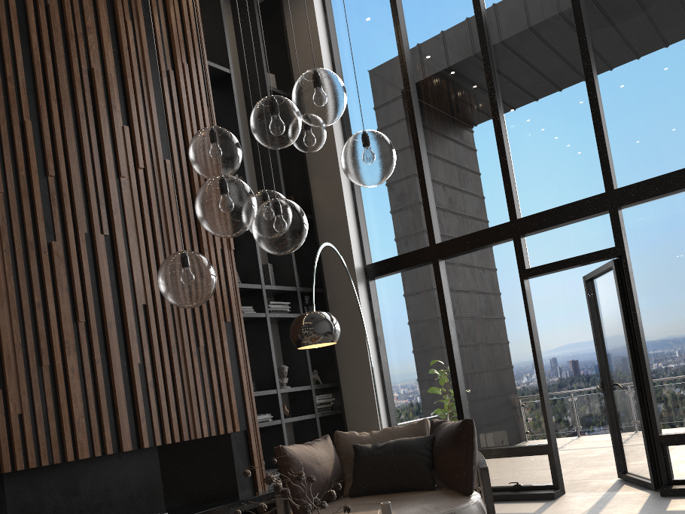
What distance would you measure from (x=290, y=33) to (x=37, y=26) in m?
3.28

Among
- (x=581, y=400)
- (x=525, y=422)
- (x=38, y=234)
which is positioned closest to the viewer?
(x=38, y=234)

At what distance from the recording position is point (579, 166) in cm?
593

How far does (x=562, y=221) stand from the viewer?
586 cm

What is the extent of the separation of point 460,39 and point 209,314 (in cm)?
361

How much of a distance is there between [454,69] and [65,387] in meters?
4.66

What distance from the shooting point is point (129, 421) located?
4702 millimetres

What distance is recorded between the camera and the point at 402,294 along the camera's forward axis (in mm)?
6922

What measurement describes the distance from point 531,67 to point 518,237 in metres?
1.53

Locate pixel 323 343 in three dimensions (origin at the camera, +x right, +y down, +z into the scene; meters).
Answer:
(-0.12, 0.52, 3.99)

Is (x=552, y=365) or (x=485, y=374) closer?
(x=485, y=374)

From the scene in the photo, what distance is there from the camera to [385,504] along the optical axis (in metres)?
2.22

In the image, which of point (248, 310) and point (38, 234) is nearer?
point (38, 234)

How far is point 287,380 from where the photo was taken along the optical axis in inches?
257

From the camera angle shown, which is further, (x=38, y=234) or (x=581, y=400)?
(x=581, y=400)

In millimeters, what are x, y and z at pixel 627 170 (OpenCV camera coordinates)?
(2377, -704, 5682)

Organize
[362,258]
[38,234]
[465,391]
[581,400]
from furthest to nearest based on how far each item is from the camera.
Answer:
[581,400]
[362,258]
[465,391]
[38,234]

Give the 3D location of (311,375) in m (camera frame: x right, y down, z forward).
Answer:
(-0.32, 1.21, 6.64)

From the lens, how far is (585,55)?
232 inches

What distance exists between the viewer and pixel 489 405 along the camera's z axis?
621cm

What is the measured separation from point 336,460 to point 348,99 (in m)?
4.24

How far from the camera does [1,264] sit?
14.1ft

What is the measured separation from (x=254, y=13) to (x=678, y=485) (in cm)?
614
